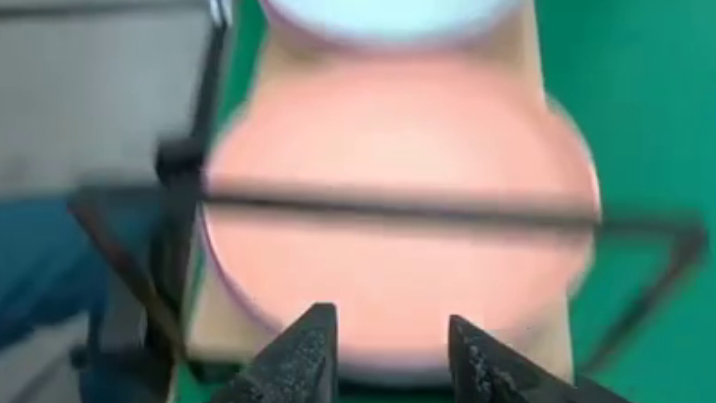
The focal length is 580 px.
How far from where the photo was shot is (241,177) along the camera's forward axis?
0.300 meters

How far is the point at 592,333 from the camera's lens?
0.339 metres

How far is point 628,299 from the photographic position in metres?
0.351

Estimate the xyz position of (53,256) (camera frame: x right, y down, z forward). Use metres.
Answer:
(-0.357, 0.064, 0.657)

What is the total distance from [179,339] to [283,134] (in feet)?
0.399

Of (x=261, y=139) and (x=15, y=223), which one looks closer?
(x=261, y=139)

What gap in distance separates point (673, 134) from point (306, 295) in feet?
1.005

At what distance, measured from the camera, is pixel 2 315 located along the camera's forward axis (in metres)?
0.647

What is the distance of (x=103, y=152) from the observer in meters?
1.487

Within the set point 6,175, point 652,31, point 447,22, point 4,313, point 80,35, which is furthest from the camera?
point 80,35

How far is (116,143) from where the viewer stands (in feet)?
4.942

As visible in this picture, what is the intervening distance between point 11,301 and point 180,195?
586 millimetres

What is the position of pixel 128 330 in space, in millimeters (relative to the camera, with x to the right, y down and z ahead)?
(-122, 68, 299)

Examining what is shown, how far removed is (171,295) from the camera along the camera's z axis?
1.092ft

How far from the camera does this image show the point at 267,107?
31.6 cm

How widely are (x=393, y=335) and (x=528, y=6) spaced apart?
0.290m

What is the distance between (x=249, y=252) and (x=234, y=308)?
49 mm

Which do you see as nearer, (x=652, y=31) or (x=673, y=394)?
(x=673, y=394)

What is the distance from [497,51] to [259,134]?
7.53 inches

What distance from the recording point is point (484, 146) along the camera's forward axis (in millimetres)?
314

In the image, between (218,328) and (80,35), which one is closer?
(218,328)

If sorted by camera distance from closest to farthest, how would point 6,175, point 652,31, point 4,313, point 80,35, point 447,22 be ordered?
point 447,22 < point 652,31 < point 4,313 < point 6,175 < point 80,35

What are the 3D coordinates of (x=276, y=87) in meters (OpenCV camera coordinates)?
(-0.057, -0.079, 0.404)
